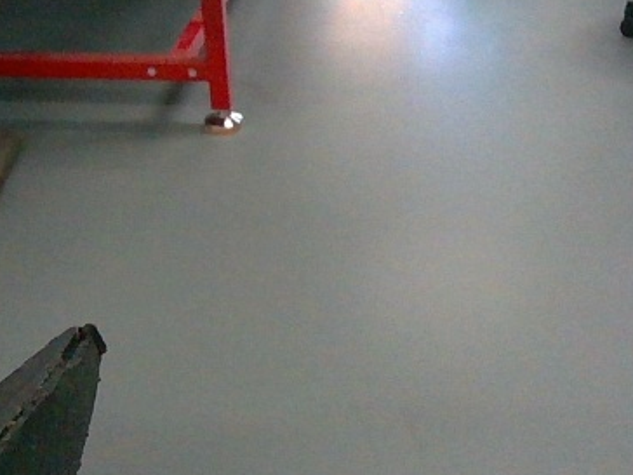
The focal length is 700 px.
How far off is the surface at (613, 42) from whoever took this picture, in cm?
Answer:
Roughly 189.0 centimeters.
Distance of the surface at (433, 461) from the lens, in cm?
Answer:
It's roughly 78.9 centimeters from the lens.
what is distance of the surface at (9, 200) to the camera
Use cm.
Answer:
That's 120.5 centimeters.
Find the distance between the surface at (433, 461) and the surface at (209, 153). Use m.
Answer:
Best guess: 0.770 meters.
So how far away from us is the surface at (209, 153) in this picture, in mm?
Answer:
1348 millimeters from the camera.
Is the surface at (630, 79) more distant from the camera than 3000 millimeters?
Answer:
No
